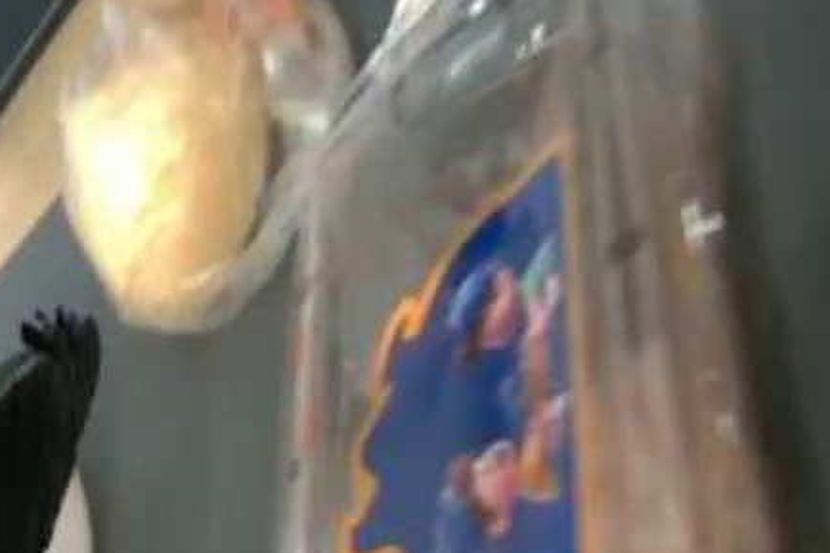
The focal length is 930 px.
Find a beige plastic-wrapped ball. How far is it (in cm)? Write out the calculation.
Pixel: (167, 136)
Endpoints: (63, 177), (266, 172)
Size in the image = sqrt((266 - 63)^2 + (177 - 172)^2) = 203 px
Physical size: about 6.5 cm
Distance from the camera = focal length * physical size / size in the image = 930 * 6.5 / 203 = 29.8 cm
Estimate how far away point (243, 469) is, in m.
0.26
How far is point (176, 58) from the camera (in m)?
0.27
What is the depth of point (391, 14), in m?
0.27
